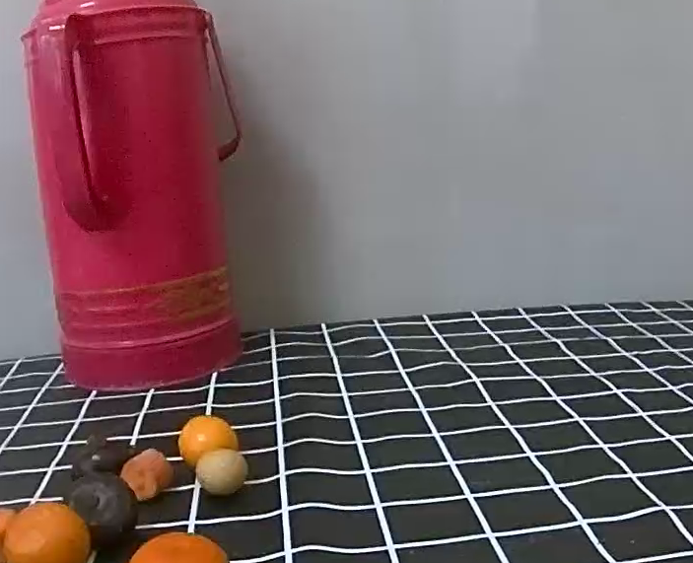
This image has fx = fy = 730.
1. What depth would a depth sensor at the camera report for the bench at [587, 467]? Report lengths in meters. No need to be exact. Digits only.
0.37
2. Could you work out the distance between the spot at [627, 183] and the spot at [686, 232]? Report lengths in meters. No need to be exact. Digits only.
0.09
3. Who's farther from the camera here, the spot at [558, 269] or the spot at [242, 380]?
spot at [558, 269]
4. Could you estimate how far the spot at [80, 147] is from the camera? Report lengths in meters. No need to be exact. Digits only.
0.46
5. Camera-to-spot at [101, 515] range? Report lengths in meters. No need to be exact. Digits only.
0.31
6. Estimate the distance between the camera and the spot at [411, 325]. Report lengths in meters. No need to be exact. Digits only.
0.65
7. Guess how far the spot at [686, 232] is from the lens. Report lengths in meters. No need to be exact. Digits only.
0.72
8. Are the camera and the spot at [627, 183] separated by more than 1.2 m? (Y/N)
N
